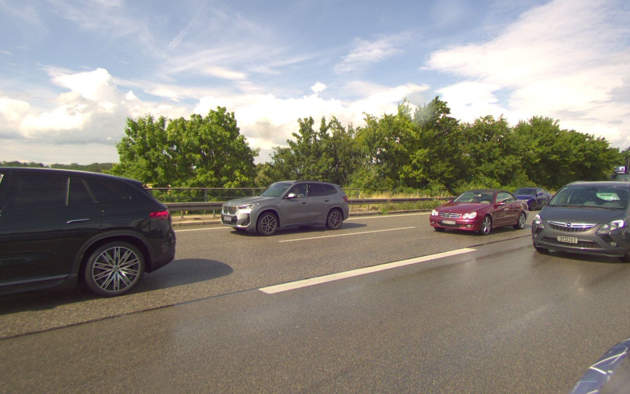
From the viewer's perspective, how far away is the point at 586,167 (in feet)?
183

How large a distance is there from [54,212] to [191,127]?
674 inches

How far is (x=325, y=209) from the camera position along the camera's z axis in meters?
12.1

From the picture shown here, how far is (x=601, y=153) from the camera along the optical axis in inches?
2068

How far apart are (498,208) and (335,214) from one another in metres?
5.22

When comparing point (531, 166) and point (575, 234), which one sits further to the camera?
point (531, 166)

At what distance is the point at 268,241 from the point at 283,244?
2.23 ft

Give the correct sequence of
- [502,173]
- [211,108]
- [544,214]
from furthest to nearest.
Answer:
[502,173] → [211,108] → [544,214]

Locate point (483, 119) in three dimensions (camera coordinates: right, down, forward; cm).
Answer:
(2031, -904, 4484)

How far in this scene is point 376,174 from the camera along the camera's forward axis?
27.7 meters

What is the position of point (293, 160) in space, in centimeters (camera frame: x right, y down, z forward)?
(-181, -287, 3037)

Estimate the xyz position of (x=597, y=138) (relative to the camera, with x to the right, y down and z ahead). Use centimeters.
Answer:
(3970, -792, 5283)

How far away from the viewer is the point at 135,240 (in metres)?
5.02

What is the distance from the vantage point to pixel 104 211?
4.80 meters

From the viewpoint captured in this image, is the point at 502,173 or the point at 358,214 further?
the point at 502,173

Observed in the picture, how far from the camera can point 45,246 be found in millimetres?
4375

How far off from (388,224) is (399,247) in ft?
17.0

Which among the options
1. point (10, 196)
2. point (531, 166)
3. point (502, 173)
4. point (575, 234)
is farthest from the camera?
point (531, 166)

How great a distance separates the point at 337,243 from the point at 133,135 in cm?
1594

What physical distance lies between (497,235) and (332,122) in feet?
63.0

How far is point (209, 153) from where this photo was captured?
86.6ft

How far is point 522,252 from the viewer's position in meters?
8.24

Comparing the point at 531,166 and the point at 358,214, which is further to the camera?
the point at 531,166
